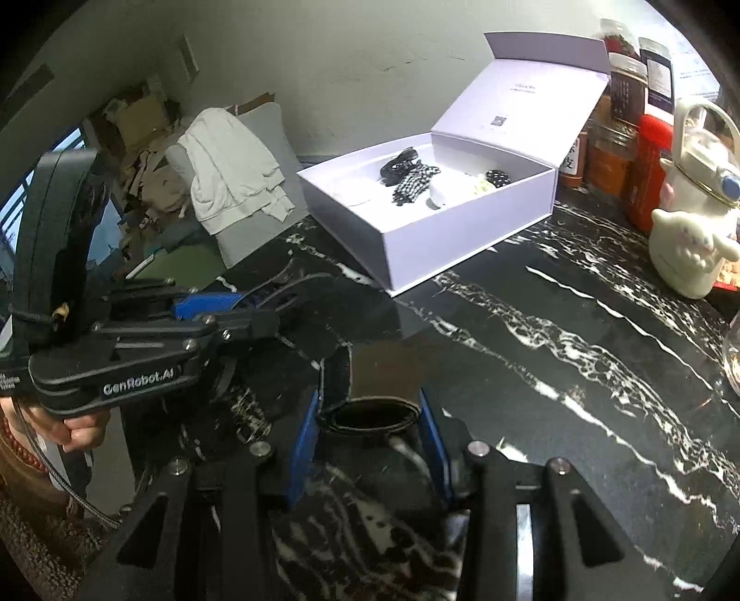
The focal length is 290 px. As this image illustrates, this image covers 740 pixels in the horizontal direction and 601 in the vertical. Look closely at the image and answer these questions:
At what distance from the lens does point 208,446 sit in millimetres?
166

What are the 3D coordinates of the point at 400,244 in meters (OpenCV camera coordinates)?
(0.023, -0.053, 0.196)

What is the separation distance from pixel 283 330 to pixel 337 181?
24.0cm

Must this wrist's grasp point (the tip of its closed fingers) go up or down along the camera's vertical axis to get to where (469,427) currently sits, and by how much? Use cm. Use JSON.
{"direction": "down", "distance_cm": 2.5}

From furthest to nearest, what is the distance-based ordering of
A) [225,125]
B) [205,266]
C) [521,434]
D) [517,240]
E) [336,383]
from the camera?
[205,266] > [225,125] > [517,240] > [521,434] > [336,383]

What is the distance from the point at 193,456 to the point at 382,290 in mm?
200

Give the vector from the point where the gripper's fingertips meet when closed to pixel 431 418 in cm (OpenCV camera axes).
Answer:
(2.2, -0.1, -3.2)

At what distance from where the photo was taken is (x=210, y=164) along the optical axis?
0.691 meters

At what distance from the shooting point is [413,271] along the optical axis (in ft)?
0.719

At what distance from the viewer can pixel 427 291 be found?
224 millimetres

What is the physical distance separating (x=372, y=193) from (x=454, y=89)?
1.342ft

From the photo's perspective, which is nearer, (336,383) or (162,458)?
(336,383)

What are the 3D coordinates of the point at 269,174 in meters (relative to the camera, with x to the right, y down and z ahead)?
(-0.333, -0.495, 0.834)

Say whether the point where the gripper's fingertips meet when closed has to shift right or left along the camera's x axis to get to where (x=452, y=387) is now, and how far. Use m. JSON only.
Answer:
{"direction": "right", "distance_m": 0.051}

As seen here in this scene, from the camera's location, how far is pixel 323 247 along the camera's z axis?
298mm

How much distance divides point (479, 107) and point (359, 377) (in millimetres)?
426

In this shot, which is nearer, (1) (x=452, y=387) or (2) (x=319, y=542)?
(2) (x=319, y=542)

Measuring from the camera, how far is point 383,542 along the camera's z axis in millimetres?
113

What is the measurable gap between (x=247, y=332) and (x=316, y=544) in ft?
0.414

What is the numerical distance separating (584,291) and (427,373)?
0.157 metres

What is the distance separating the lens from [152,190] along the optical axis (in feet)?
4.894

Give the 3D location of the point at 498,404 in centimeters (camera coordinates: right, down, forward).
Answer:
(7.7, 5.0, 15.1)

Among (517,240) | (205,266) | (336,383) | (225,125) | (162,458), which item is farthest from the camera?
(205,266)

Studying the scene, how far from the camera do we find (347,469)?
0.475ft

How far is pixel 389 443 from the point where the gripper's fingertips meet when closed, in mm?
42

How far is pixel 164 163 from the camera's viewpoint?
1516 millimetres

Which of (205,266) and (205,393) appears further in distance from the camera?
(205,266)
